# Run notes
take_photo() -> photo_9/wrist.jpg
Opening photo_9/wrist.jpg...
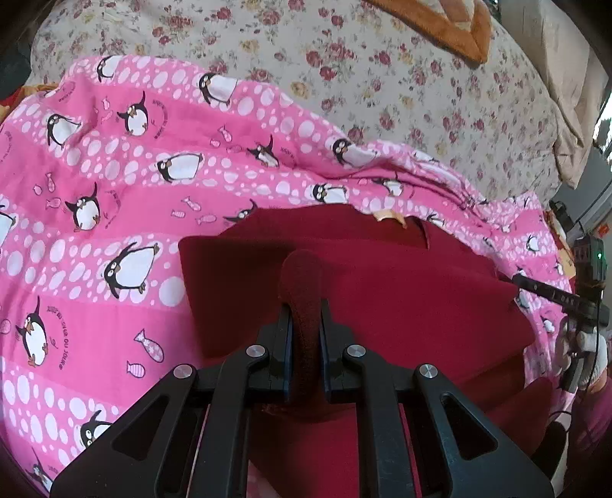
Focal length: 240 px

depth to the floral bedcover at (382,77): 27.4 centimeters
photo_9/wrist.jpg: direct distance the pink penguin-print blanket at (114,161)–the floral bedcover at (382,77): 38.5 centimeters
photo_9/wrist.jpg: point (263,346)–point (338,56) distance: 36.3 centimeters
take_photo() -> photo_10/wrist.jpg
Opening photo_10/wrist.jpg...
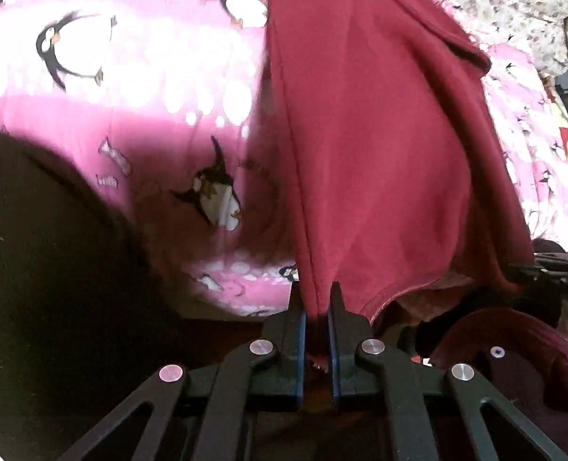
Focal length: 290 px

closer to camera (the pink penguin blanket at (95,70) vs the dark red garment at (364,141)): the pink penguin blanket
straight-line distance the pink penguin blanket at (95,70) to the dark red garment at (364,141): 15.5 centimeters
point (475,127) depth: 21.3 centimeters
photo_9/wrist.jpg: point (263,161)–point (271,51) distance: 16.8 centimeters
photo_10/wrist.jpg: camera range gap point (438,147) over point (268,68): 5.1 centimeters
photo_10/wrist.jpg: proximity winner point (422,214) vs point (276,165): point (276,165)
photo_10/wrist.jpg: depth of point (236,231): 17.6 centimeters
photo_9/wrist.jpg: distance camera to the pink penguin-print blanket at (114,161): 19.0 centimeters
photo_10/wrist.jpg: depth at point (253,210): 17.2 centimeters
